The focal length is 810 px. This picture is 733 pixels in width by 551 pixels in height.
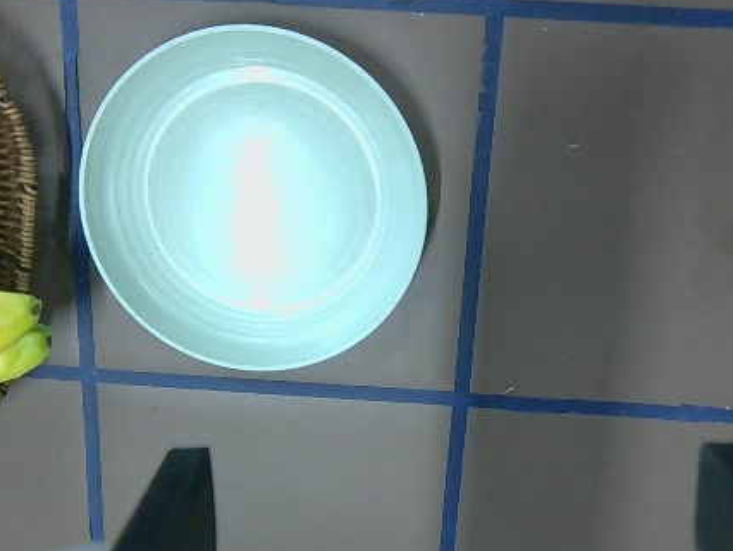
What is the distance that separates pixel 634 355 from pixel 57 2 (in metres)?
0.396

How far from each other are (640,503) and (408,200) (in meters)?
0.257

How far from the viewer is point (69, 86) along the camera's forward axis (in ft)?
1.540

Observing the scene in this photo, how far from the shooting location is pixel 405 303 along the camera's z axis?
0.494 m

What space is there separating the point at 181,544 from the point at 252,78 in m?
0.360

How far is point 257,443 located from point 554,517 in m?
0.202

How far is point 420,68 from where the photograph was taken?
0.451 m

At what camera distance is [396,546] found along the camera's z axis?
0.548 metres

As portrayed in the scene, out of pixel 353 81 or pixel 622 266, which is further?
pixel 622 266

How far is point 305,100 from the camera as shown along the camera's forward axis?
453 millimetres

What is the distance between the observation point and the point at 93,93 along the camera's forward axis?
46.9 cm

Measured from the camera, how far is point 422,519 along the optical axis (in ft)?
1.769

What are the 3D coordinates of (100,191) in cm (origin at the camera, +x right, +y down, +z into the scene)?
(-15.1, -4.7, 46.3)

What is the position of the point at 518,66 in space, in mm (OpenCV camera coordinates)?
(85, -117, 447)

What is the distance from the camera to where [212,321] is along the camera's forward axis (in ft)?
1.616

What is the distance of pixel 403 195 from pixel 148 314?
6.55 inches

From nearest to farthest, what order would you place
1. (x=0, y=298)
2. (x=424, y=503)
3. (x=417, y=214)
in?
(x=0, y=298)
(x=417, y=214)
(x=424, y=503)

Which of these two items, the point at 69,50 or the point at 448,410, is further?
the point at 448,410

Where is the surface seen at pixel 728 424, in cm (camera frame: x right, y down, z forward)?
(22.9, 9.4, 50.3)

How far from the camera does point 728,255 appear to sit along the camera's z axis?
47.0 centimetres

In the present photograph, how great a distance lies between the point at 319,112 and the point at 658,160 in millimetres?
196

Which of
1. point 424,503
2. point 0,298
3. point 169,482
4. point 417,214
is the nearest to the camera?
point 169,482

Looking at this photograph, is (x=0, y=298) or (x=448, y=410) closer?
(x=0, y=298)
